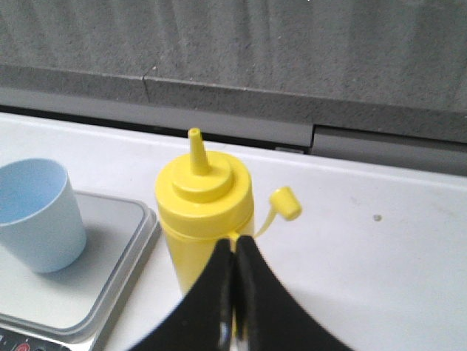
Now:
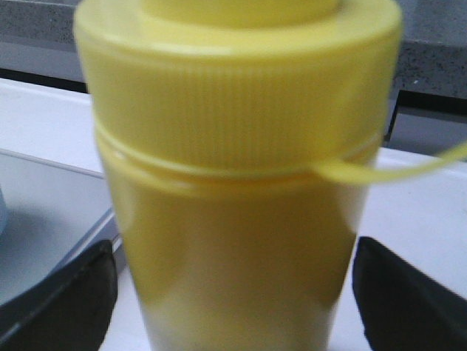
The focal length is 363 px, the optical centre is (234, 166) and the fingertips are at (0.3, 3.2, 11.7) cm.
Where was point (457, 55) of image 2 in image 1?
[340, 105]
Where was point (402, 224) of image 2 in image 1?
[313, 210]
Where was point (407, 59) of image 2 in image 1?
[312, 107]
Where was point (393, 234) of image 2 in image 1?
[307, 217]
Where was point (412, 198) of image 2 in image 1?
[321, 191]
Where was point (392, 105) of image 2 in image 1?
[310, 130]
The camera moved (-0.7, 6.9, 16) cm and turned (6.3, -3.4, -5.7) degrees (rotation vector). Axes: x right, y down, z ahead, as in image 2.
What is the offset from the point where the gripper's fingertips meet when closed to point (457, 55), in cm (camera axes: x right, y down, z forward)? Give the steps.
Match in image 1: (340, 105)
Lens distortion: small
Corrected for the turn = (340, 105) rotated by (-6.3, 3.4, 5.7) degrees = (366, 157)
Parallax in y = 157 - 55 = 102 px
Pixels from centre = 157 - 166 = -9 px
Depth = (focal length · move down - pixels from centre · move ahead) / parallax = (363 · 6.9 - (-9) · 16) / 102 = (2504.7 - (-144)) / 102 = 2648.7 / 102 = 26.0 cm
Right of the camera ≈ 15.8 cm
Down from the camera ≈ -7.8 cm
From the fingertips = (right, down, depth) - fingertips = (15.8, -7.8, 26.0) - (0.3, 3.2, 11.7) = (15.5, -11.0, 14.3) cm
Would the fingertips close on that exact spot? no
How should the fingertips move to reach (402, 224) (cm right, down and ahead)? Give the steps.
Match in image 1: (313, 210)
Lens distortion: small
Corrected for the turn = (313, 210) rotated by (-6.3, 3.4, 5.7) degrees = (331, 261)
Parallax in x = 331 - 402 = -71 px
Pixels from centre = 331 - 234 = 97 px
Depth = (focal length · move right - pixels from centre · move ahead) / parallax = (363 · (-0.7) - 97 · 16) / (-71) = (-254.1 - 1552) / (-71) = -1806.1 / (-71) = 25.4 cm
Right of the camera ≈ 11.6 cm
Down from the camera ≈ 4.0 cm
From the fingertips = (right, down, depth) - fingertips = (11.6, 4.0, 25.4) - (0.3, 3.2, 11.7) = (11.3, 0.8, 13.7) cm
Would the fingertips close on that exact spot? no
